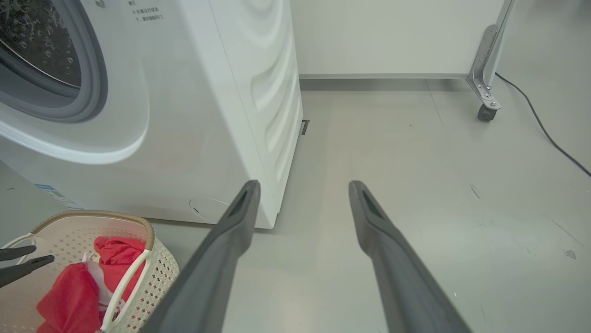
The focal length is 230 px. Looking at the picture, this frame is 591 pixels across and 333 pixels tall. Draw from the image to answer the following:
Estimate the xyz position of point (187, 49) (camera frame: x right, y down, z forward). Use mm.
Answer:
(-101, -110, 211)

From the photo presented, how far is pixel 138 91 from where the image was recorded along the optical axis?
273mm

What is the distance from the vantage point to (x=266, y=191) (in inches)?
16.42

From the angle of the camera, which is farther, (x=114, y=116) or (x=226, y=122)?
(x=114, y=116)

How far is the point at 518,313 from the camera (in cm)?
34.8

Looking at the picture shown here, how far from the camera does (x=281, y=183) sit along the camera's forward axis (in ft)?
1.685

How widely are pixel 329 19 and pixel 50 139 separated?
0.743 m

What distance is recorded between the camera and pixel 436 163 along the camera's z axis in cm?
58.6

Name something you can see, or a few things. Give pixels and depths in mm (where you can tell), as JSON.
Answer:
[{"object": "grey seal", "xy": [95, 87], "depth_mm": 280}, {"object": "steel drum", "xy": [41, 41]}]

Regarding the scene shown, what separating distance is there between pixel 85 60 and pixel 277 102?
0.934ft

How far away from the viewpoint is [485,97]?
0.666 m

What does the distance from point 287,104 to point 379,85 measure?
519mm

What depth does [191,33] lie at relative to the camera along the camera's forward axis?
0.203m

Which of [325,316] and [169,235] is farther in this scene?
[169,235]

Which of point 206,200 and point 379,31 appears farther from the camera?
point 379,31

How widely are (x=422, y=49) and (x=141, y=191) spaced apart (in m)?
0.866

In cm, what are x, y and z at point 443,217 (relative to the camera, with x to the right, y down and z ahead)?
(32.2, 11.1, 48.0)

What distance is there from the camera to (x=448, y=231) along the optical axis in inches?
18.03
